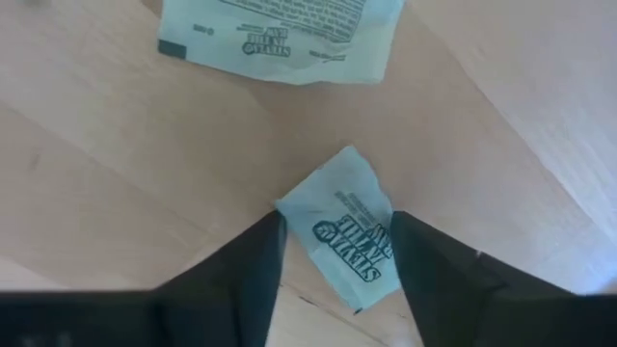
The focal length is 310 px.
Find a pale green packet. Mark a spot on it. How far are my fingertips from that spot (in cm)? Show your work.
Where the fingertips would meet: pixel (339, 226), depth ≈ 10.9 cm
Pale green packet: pixel (290, 41), depth ≈ 7.8 cm
Forward = object depth - fingertip depth = 7.8 - 10.9 = -3.1 cm
Right of the fingertips ≈ -1.5 cm
Down from the fingertips ≈ -5.2 cm
Total distance = √(forward² + right² + down²) = √((-3.1)² + (-1.5)² + (-5.2)²) = 6.2 cm
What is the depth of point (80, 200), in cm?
8.9
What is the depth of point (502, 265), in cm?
6.3
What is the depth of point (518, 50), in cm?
8.4
